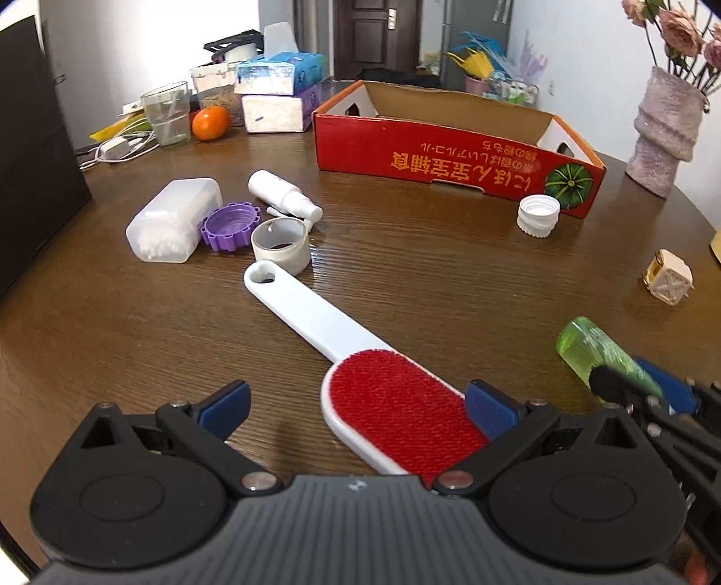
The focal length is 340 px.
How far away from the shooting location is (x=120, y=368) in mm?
190

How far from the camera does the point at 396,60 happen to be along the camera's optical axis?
11.948 feet

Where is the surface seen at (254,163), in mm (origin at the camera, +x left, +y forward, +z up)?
(135, 395, 177)

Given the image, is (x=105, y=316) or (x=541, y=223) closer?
(x=105, y=316)

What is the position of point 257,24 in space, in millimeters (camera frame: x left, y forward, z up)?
(775, 1851, 2122)

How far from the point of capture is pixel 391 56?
360.2cm

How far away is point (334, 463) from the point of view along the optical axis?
15.8 centimetres

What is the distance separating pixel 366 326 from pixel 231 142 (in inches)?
16.01

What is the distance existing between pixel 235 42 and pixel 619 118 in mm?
1225

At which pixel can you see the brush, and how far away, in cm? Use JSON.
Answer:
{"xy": [361, 360], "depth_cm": 16.9}

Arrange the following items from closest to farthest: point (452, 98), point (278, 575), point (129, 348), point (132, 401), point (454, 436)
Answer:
1. point (278, 575)
2. point (454, 436)
3. point (132, 401)
4. point (129, 348)
5. point (452, 98)

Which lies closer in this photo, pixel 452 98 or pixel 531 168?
pixel 531 168

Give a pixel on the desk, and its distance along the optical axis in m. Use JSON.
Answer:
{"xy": [451, 270], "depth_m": 0.258}

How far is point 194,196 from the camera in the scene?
0.265 m

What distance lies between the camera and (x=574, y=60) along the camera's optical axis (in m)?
1.042

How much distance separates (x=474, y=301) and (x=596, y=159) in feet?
0.826

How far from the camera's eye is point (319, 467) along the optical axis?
157 millimetres

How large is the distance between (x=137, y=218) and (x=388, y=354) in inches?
9.48

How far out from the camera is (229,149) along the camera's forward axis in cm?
43.3
